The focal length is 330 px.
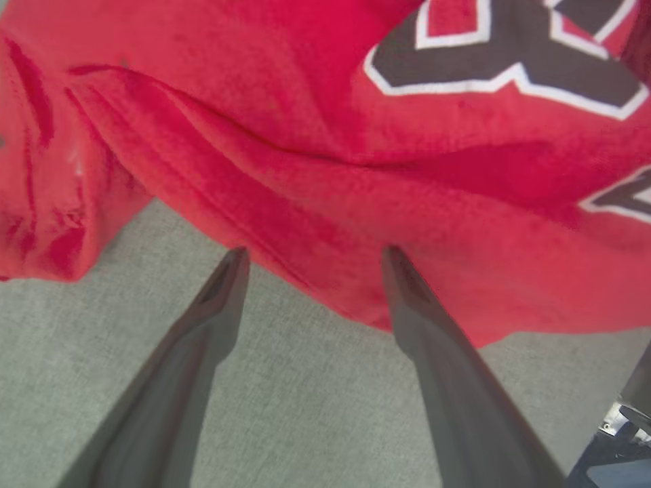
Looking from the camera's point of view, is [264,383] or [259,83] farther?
[264,383]

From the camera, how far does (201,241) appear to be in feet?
0.444

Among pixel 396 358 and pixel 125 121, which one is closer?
pixel 125 121

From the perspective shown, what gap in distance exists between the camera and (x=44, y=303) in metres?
0.137

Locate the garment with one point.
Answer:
(304, 135)

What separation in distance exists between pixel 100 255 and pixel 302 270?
0.086 meters

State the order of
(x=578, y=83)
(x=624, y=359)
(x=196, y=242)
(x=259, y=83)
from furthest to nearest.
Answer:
(x=624, y=359) → (x=196, y=242) → (x=259, y=83) → (x=578, y=83)

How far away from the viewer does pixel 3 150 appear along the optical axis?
12.0 centimetres

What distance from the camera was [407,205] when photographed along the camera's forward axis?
0.330ft

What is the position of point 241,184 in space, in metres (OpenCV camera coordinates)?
(-0.028, -0.020, 0.113)

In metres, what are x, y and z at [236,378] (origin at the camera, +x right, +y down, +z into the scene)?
(-0.037, 0.057, 0.141)

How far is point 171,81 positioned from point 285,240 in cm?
6.4

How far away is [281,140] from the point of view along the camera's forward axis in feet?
0.348

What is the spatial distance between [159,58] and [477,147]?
10.3 centimetres

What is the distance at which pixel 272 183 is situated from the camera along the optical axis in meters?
0.107

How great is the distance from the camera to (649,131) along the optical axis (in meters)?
0.080

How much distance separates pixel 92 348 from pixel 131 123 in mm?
95

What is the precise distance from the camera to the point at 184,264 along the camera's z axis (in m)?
0.136
